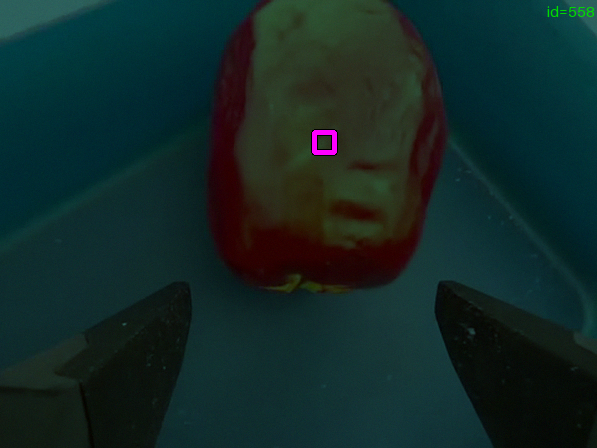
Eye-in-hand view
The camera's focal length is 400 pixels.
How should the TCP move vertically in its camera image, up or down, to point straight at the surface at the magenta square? Up.
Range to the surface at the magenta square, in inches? ~4.1 in.
